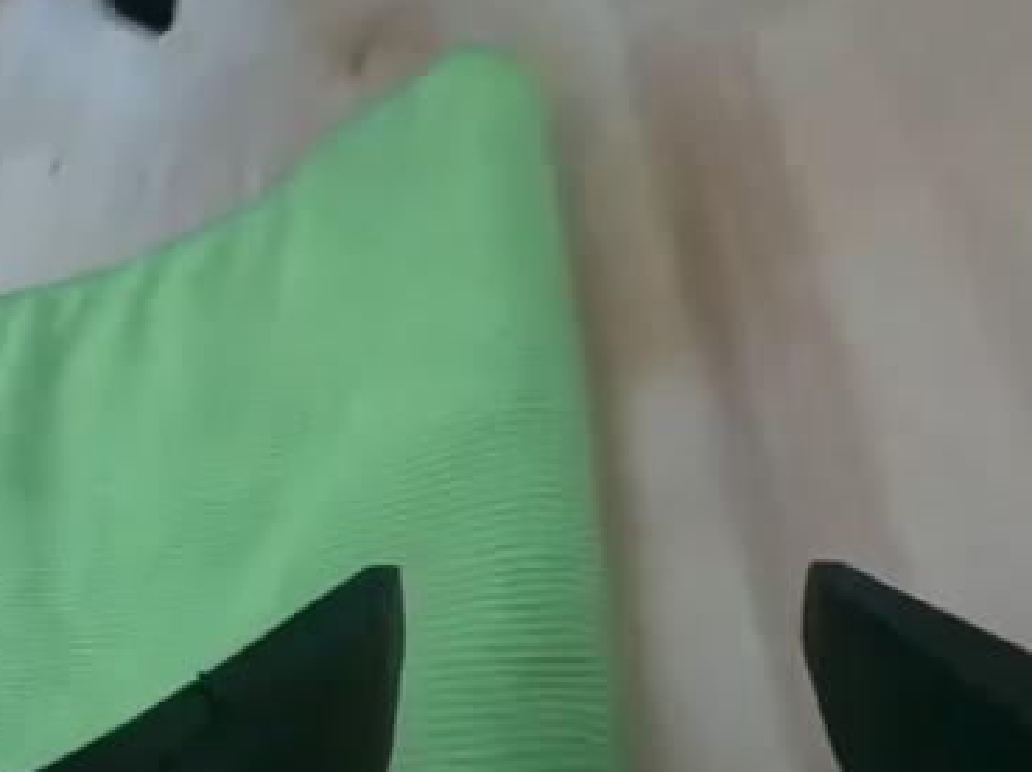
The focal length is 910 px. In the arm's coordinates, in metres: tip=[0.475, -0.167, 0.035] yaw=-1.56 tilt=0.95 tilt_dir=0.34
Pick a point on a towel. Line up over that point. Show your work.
Towel: pixel (267, 502)
Where the gripper would land: (694, 689)
Error right in the picture: about -0.084 m
Error up in the picture: about 0.048 m
Picture right, in the arm's axes = (cos(yaw), sin(yaw)) = (cos(-1.56), sin(-1.56)) = (0.011, -1.000)
Picture up, in the arm's axes = (-sin(yaw), cos(yaw)) = (1.000, 0.011)
Move = error right * picture right + error up * picture up = -0.084 * (0.011, -1.000) + 0.048 * (1.000, 0.011) = (0.047, 0.085) m
Target = tip + move = (0.475, -0.167) + (0.047, 0.085) = (0.522, -0.082) m
Distance to move = sqrt(0.047^2 + 0.085^2) = 0.097 m
Lined up already (within 0.02 m)? 0.097 >= 0.02, so no
